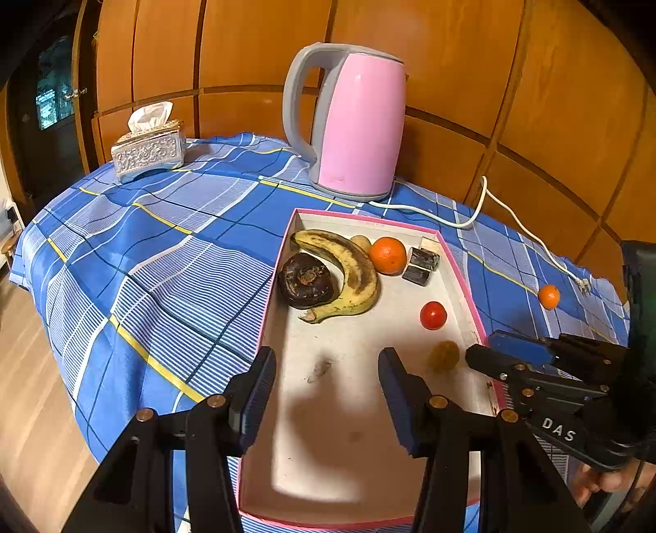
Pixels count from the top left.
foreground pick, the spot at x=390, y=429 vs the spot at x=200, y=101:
the spot at x=390, y=429
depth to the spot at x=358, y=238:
27.0 cm
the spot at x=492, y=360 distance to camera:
13.3 cm
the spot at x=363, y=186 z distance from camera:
35.6 cm
